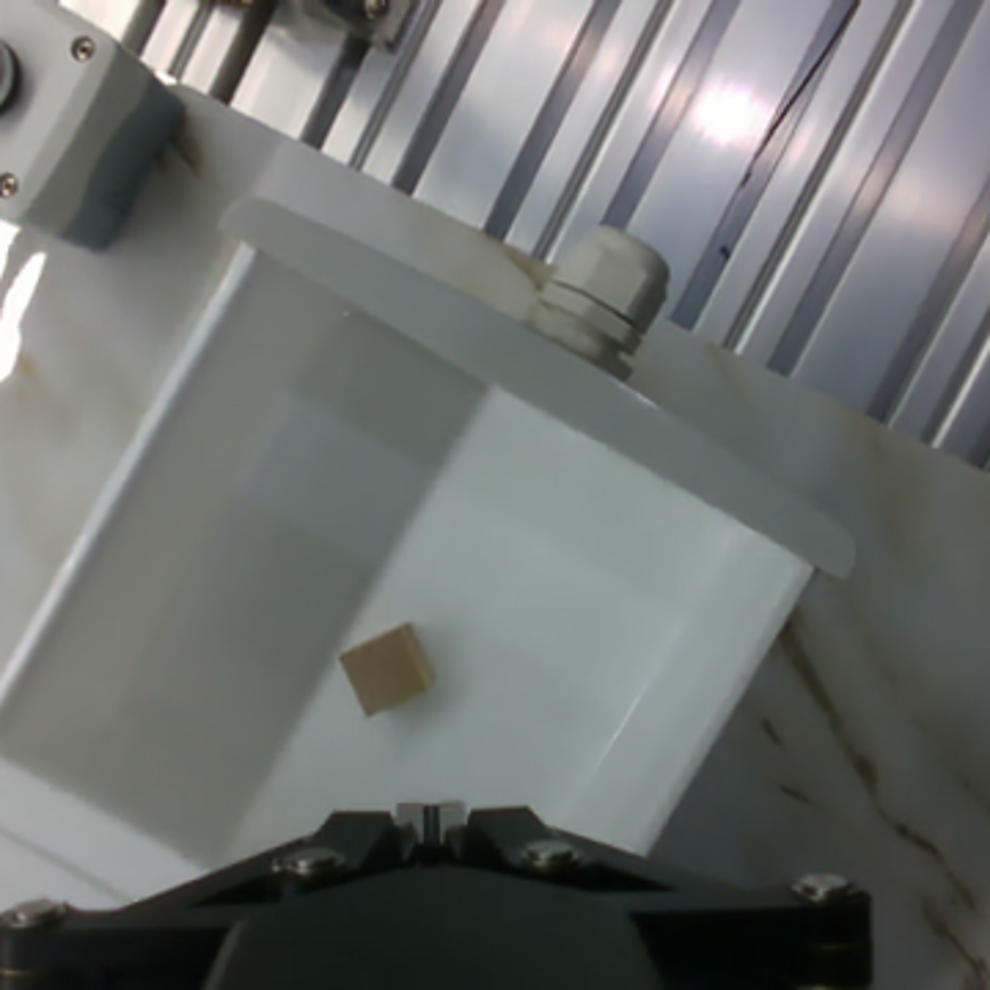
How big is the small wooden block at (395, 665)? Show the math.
Real size ≈ 2.2 cm
Opposite edges: (355, 686), (421, 653)
Size in pixels = √((421 - 355)² + (686 - 653)²) = 74 px
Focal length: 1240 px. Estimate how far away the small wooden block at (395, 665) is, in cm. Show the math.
Distance from the camera = focal length × real size / size in pixels = 1240 × 2.2 / 74 = 36.9 cm
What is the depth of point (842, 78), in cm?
46.1
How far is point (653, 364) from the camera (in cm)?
46.7
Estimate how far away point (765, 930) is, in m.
0.119
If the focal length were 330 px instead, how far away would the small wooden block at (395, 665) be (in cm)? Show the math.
Distance from the camera = focal length × real size / size in pixels = 330 × 2.2 / 74 = 9.8 cm
